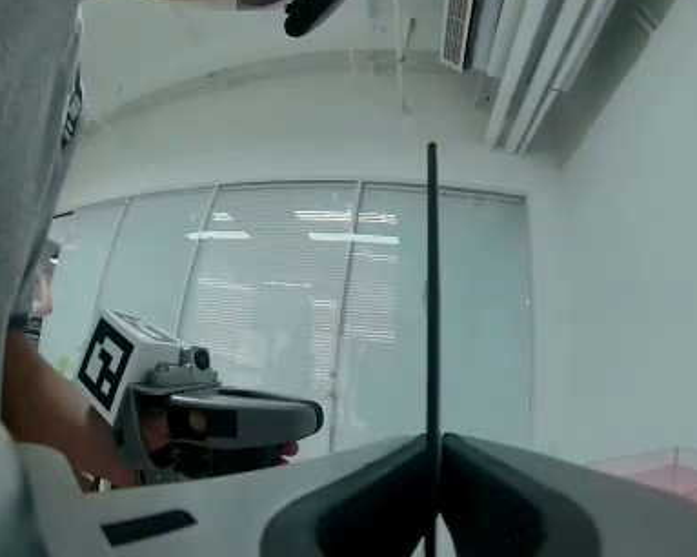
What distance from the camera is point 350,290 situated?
1543mm

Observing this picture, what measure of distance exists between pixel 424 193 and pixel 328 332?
1.00 m

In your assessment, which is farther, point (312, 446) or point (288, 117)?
point (288, 117)

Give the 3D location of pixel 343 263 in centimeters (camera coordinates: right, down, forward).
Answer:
(-3.2, -8.8, 159.9)

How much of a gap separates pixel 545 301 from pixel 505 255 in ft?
1.16

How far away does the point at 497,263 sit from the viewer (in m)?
1.40

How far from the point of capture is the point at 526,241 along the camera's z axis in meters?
1.39

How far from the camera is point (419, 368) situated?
4.364 feet

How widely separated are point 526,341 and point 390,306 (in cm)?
77.7

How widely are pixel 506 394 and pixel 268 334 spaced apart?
4.420 feet

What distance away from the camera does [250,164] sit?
78.90 inches

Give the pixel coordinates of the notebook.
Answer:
[432, 299]

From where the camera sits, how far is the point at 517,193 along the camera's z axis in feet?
4.83

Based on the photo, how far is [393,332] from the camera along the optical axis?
1418 mm

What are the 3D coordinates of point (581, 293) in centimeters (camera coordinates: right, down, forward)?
(122.2, 6.2, 111.6)

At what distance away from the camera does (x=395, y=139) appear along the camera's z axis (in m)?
1.79

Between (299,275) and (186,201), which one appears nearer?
(299,275)

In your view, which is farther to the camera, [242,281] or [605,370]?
[242,281]
